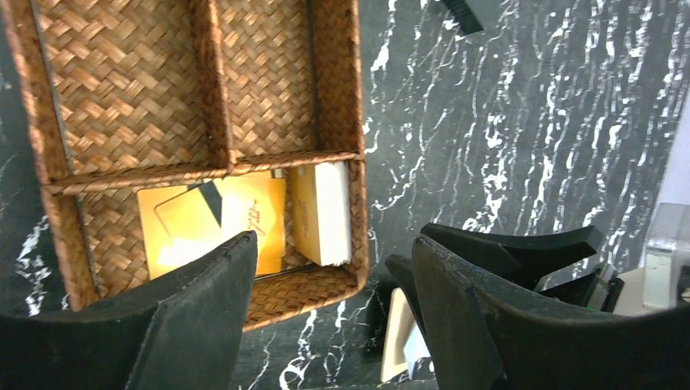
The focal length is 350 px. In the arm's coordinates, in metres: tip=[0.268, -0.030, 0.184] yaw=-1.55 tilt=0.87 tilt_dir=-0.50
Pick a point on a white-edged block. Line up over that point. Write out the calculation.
White-edged block: at (322, 213)
Going straight down, the gripper lands at: (235, 193)
Offset right in the image ≈ 0.054 m
Offset up in the image ≈ -0.013 m
Image right, in the arm's axes = (cos(yaw), sin(yaw)) = (cos(-1.55), sin(-1.55)) = (0.021, -1.000)
Image up, in the arm's axes = (-sin(yaw), cos(yaw)) = (1.000, 0.021)
Move = offset right × image right + offset up × image up = 0.054 × (0.021, -1.000) + (-0.013) × (1.000, 0.021) = (-0.012, -0.054) m
New position = tip + move = (0.268, -0.030) + (-0.012, -0.054) = (0.256, -0.084) m
Distance to move = √((-0.012)² + (-0.054)²) = 0.055 m
Lined up before the move (within 0.02 m)? 0.055 ≥ 0.02, so no
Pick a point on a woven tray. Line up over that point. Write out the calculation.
Woven tray: at (338, 81)
Going straight down, the gripper lands at: (235, 193)
Offset right in the image ≈ 0.072 m
Offset up in the image ≈ 0.089 m
Image right, in the arm's axes = (cos(yaw), sin(yaw)) = (cos(-1.55), sin(-1.55)) = (0.021, -1.000)
Image up, in the arm's axes = (-sin(yaw), cos(yaw)) = (1.000, 0.021)
Move = offset right × image right + offset up × image up = 0.072 × (0.021, -1.000) + 0.089 × (1.000, 0.021) = (0.091, -0.070) m
New position = tip + move = (0.268, -0.030) + (0.091, -0.070) = (0.359, -0.100) m
Distance to move = √(0.091² + (-0.070)²) = 0.115 m
Lined up before the move (within 0.02 m)? 0.115 ≥ 0.02, so no
